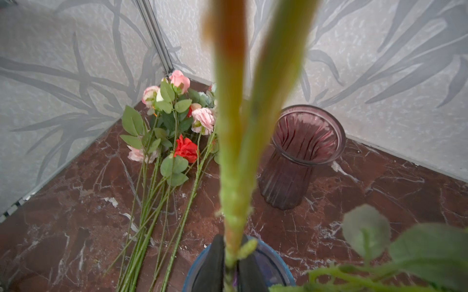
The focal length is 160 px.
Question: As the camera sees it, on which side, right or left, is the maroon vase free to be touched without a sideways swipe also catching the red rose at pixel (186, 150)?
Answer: right

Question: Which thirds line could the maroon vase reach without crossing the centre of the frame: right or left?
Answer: right

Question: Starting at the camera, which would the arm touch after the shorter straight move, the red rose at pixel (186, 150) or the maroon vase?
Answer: the maroon vase

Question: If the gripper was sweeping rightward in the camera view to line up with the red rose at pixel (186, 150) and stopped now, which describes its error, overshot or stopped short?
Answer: overshot

